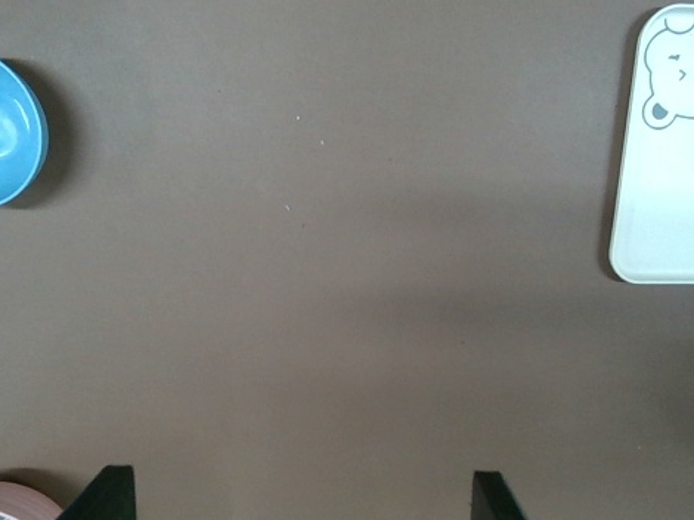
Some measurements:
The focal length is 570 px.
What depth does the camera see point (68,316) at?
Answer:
It's 22.4 in away.
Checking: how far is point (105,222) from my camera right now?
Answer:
21.8 in or so.
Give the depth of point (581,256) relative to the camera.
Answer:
It's about 23.3 in away.
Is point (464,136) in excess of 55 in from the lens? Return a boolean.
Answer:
False
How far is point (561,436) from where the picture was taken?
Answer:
I'd estimate 24.9 in.
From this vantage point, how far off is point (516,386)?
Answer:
Maybe 24.3 in.
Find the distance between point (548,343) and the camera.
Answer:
Roughly 24.0 in.
